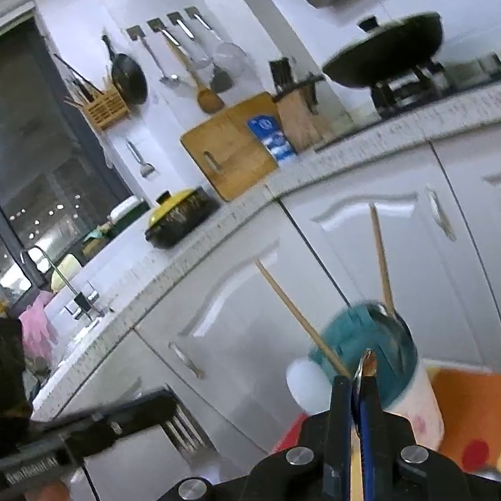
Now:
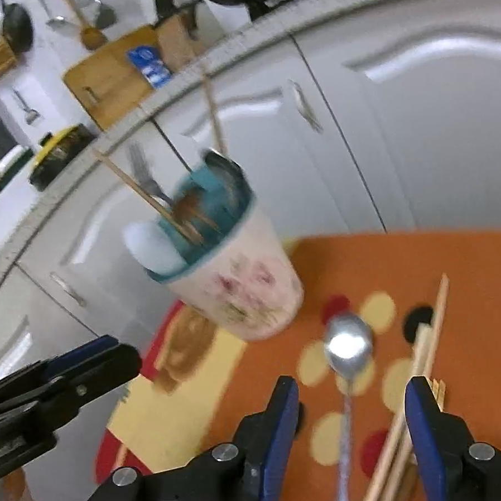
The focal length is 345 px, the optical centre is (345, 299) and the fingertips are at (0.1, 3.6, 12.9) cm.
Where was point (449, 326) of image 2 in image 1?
out of view
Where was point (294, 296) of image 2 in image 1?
[439, 436]
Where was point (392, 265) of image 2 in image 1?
out of view
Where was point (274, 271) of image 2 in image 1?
[426, 419]
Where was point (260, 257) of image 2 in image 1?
[418, 410]
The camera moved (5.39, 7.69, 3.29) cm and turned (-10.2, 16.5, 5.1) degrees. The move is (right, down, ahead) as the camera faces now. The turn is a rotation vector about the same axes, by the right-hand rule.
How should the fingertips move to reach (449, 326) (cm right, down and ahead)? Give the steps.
In image 1: out of view, so can't triangulate
Depth ≈ 25.5 cm
Right of the camera ≈ 7.9 cm
Down from the camera ≈ 2.0 cm
Offset = (right, down, depth) - fingertips = (7.9, 2.0, 25.5) - (0.1, 3.6, 12.9) = (7.8, -1.6, 12.6) cm
Between the fingers? no
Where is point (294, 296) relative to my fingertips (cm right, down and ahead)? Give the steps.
In image 1: (439, 436)
Lens distortion: too large to triangulate
Depth ≈ 32.8 cm
Right of the camera = (x - centre x) * depth / focal length = (294 - 345) * 32.8 / 345 = -4.8 cm
Down from the camera = (y - centre y) * depth / focal length = (296 - 299) * 32.8 / 345 = -0.3 cm
Offset = (right, down, depth) - fingertips = (-4.8, -0.3, 32.8) - (0.1, 3.6, 12.9) = (-4.9, -3.9, 19.9) cm
Between the fingers? no
